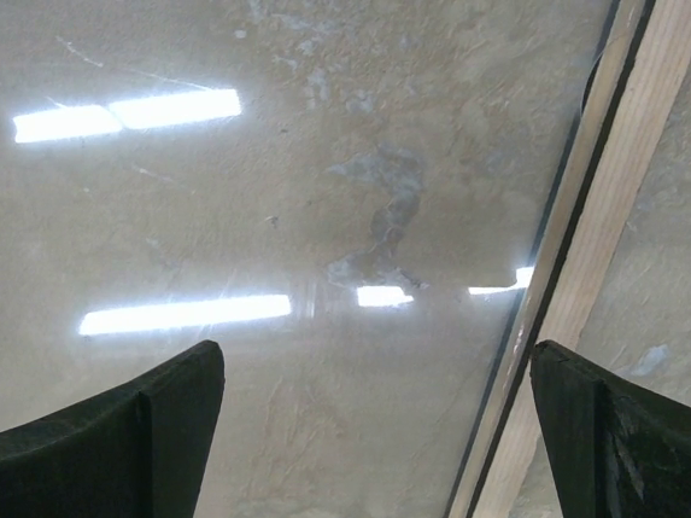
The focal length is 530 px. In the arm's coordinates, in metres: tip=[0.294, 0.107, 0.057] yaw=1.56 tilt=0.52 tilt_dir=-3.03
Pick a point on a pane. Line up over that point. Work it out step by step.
Pane: at (246, 174)
Going straight down, the gripper lands at: (387, 292)
Gap right in the image ≈ -0.047 m
Gap up in the image ≈ 0.043 m
Image right, in the arm's axes = (cos(yaw), sin(yaw)) = (cos(1.56), sin(1.56)) = (0.011, 1.000)
Image up, in the arm's axes = (-sin(yaw), cos(yaw)) = (-1.000, 0.011)
Move = gap right * image right + gap up * image up = -0.047 * (0.011, 1.000) + 0.043 * (-1.000, 0.011) = (-0.044, -0.047) m
Target = tip + move = (0.294, 0.107) + (-0.044, -0.047) = (0.250, 0.060) m
Length of the move = sqrt((-0.044)^2 + (-0.047)^2) = 0.064 m
Lined up to begin with (within 0.02 m)? 0.064 >= 0.02, so no
